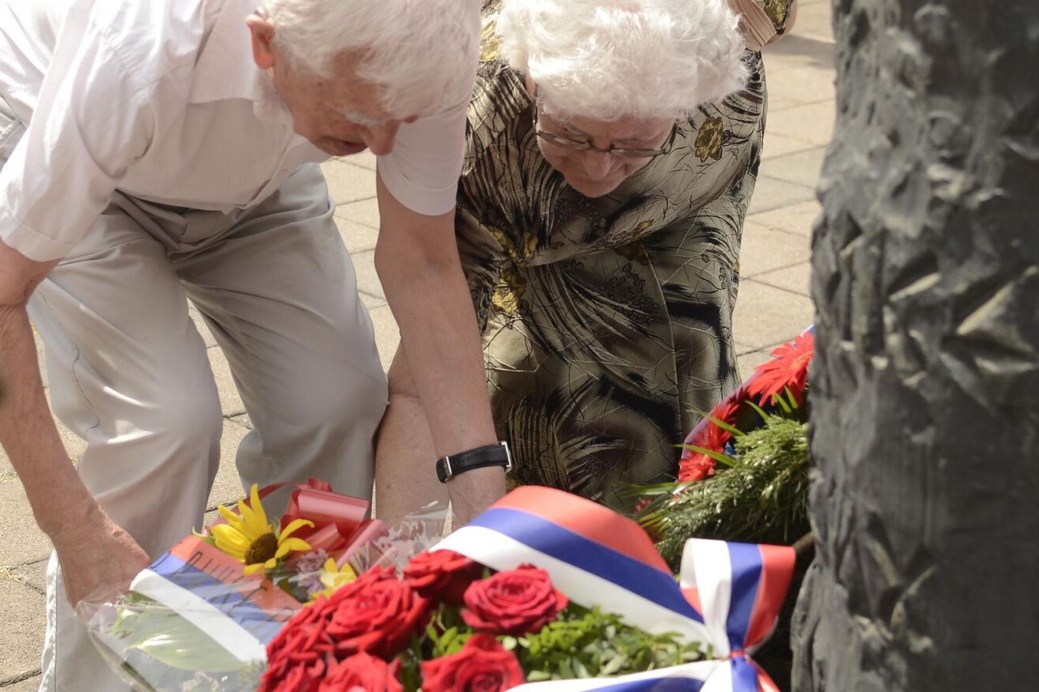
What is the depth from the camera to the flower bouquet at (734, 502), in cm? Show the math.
Opposite edges: (783, 345), (783, 691)
Actual size across the line of sight ≈ 38.4 cm
Size in the image = 691 - 345 = 346 px
Focal length ≈ 1630 px
Distance = focal length * actual size / size in the image = 1630 * 38.4 / 346 = 180.9 cm
